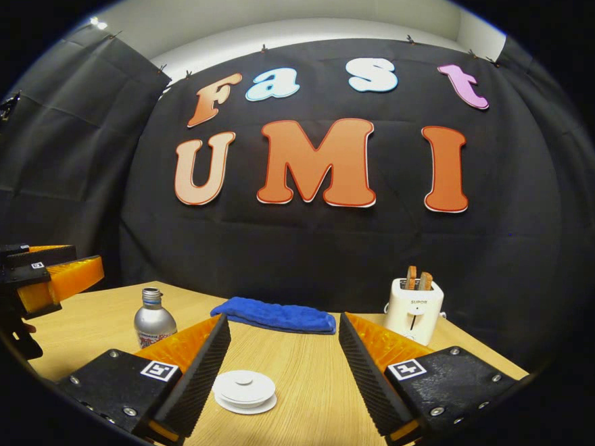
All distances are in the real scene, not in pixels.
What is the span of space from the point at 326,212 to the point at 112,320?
0.731 m

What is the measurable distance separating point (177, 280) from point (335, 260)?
68.3 cm

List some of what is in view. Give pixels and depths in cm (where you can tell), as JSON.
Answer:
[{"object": "white lidded teacup", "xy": [245, 390]}, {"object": "bottle", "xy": [154, 320], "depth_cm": 21.0}]

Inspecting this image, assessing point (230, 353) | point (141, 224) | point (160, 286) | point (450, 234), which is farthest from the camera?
point (141, 224)

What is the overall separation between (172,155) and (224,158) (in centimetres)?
34.9

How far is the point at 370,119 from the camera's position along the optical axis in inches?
23.32

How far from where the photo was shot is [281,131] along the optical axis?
0.686 metres

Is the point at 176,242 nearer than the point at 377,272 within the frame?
No

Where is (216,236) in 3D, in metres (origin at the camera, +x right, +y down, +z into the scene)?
(-0.302, 0.059, 0.760)

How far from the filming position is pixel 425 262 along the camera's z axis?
558mm

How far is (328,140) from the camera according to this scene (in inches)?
24.87

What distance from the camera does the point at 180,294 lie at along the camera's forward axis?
707 mm

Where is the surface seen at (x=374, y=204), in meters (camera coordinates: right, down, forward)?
(0.224, -0.061, 0.599)

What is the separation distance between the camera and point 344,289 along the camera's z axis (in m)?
0.641

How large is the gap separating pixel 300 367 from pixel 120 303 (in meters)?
0.601

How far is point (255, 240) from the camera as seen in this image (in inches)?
28.18

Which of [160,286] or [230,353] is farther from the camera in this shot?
[160,286]

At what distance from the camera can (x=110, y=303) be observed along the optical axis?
45.2cm
